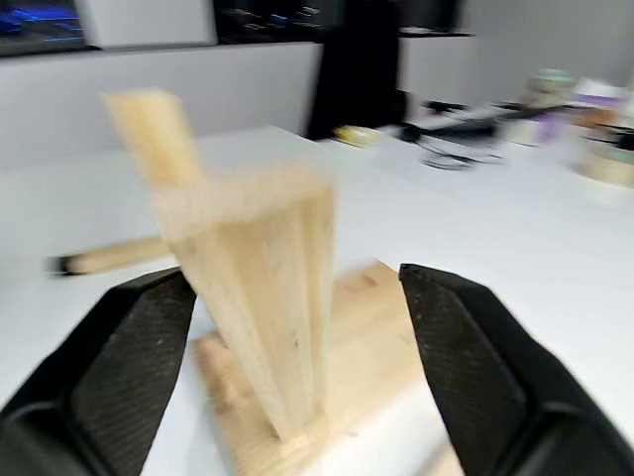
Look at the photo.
What distance separates point (428, 374) from the camera? (in mm)
84
At what distance from the camera does point (173, 308) appear? (in mm)
82
I'm trying to figure out if point (189, 238) or point (286, 453) is closer to the camera. Which?
point (189, 238)
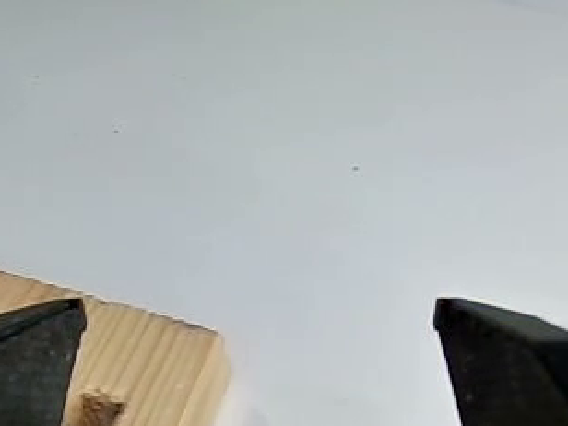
What distance separates point (318, 201) from the camera? (in mm)
249
At what distance from the camera does point (118, 41) appear? (in mm)
368
I'm trying to figure out if point (425, 102) or point (106, 327) is closer to the camera. Which?
point (106, 327)
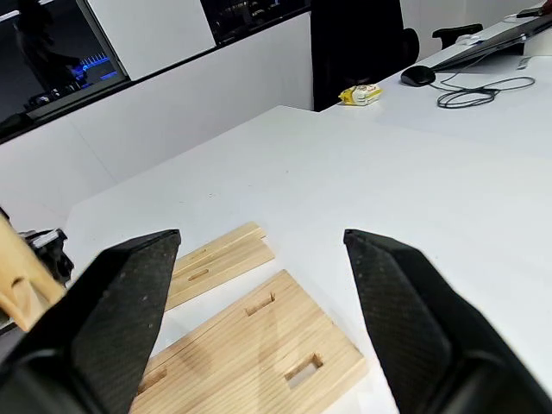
What distance separates point (334, 112) from the camera? (in mm)
728
At what distance from the camera does point (114, 249) appear? (in mm)
75
I'm trying to figure out if point (235, 355) or point (54, 280) is closer to the camera. Which?
point (54, 280)
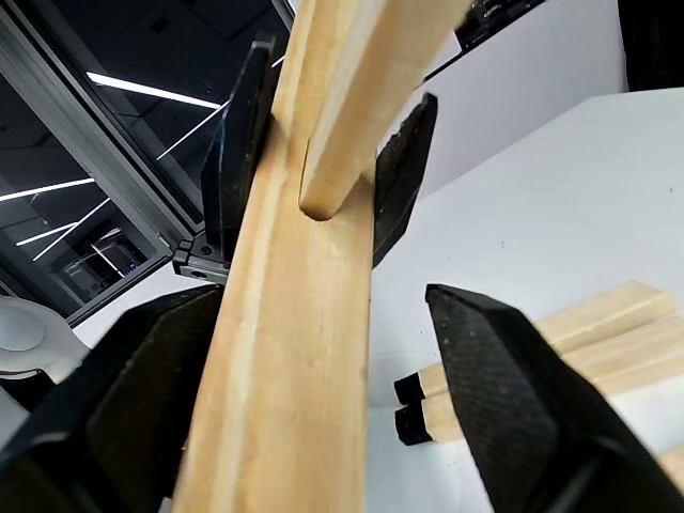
What distance separates point (670, 253) from the camera? (in mm)
294
At what distance from the camera does point (269, 118) appear? (in mm)
105
I'm trying to figure out if point (288, 118) or point (212, 420) is closer to the camera. Which?
point (212, 420)
